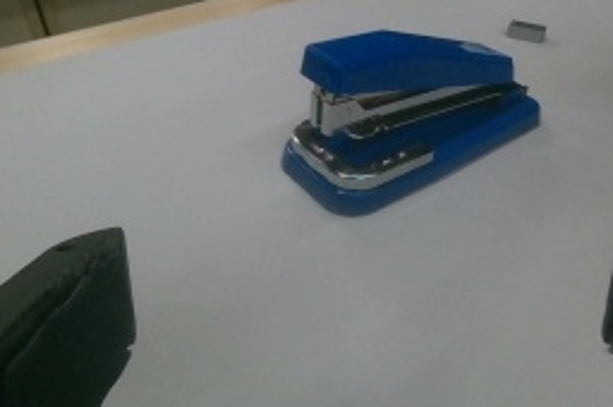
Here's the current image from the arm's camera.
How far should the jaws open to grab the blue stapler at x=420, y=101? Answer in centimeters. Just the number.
7.1
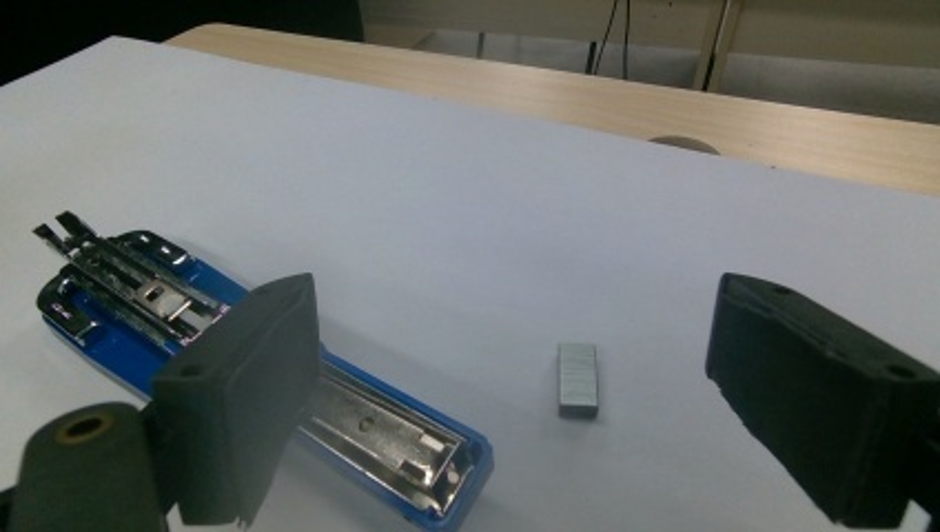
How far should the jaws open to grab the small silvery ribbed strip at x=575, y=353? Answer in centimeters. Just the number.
1.2
